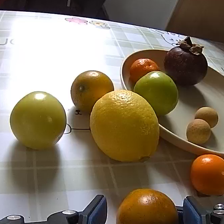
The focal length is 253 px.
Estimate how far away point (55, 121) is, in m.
0.19
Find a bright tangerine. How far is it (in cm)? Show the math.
Pixel: (211, 174)
Edge pixels: (212, 154), (212, 195)
Span in pixels = 195 - 154 = 41 px
Physical span ≈ 3.7 cm
Distance = focal length · physical span / span in pixels = 253 · 3.7 / 41 = 22.8 cm
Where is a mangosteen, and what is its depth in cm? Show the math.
Pixel: (185, 65)
Edge pixels: (172, 47), (203, 79)
Span in pixels = √((203 - 172)² + (79 - 47)²) = 45 px
Physical span ≈ 5.9 cm
Distance = focal length · physical span / span in pixels = 253 · 5.9 / 45 = 33.2 cm
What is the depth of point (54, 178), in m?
0.19
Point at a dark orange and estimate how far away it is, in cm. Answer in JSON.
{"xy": [145, 213], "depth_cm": 15.2}
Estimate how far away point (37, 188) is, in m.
0.18
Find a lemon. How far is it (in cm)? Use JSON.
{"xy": [124, 124], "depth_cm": 19.4}
